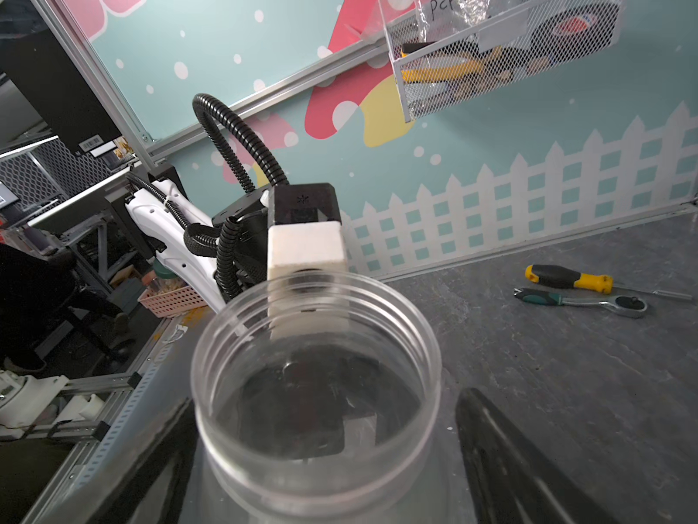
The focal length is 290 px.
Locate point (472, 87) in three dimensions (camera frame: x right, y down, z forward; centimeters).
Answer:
(16.4, -21.9, 40.7)

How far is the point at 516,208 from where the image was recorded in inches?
25.76

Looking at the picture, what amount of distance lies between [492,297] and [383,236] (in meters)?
0.259

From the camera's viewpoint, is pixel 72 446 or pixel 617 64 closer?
pixel 617 64

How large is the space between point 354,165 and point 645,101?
497mm

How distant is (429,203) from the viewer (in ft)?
2.154

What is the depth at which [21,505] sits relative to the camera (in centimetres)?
52.8

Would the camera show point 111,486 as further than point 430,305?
No

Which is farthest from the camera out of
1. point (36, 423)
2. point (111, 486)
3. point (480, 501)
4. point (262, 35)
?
point (36, 423)

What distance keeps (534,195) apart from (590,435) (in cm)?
42.5

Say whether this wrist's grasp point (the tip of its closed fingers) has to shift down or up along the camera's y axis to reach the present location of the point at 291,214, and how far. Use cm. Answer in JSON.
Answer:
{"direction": "up", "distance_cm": 6.7}

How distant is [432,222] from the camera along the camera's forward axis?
0.681 meters

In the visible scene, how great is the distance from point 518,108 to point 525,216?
0.214 metres

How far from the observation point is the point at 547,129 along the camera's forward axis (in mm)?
566

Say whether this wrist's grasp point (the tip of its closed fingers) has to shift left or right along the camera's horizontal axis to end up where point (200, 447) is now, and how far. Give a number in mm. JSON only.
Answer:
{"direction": "left", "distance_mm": 34}

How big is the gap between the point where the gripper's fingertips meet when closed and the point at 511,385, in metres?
0.424

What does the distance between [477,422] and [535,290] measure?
0.513 metres

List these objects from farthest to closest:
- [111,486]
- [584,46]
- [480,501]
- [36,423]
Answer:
1. [36,423]
2. [584,46]
3. [480,501]
4. [111,486]

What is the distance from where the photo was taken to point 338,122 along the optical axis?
22.35 inches

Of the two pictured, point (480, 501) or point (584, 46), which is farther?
point (584, 46)

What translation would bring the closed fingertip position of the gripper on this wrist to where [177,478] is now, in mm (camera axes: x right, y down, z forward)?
(-35, 3, -25)

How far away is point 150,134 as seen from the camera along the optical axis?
1.929ft

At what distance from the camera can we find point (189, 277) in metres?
0.420

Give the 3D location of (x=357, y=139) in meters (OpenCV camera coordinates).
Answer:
(0.014, -0.229, 0.584)

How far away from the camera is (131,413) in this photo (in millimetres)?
618

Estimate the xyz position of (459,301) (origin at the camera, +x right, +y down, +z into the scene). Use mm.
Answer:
(202, 67, 571)

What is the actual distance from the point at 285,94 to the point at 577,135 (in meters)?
0.538
